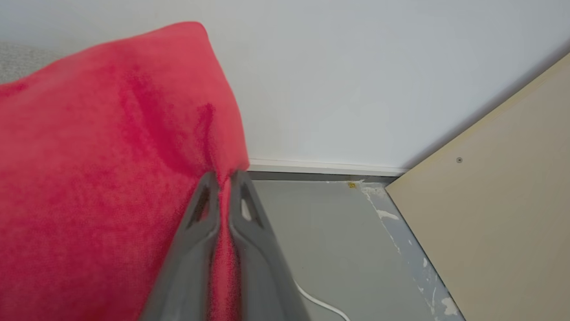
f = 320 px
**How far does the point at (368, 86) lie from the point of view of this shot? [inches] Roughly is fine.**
22 in.

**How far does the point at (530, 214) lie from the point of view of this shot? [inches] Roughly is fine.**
25 in.

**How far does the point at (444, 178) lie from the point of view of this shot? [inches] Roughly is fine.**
31 in.

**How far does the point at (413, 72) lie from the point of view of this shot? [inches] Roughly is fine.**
22 in.

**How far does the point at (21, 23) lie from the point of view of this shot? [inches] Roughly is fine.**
11 in.

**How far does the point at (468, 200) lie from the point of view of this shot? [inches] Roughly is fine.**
29 in.

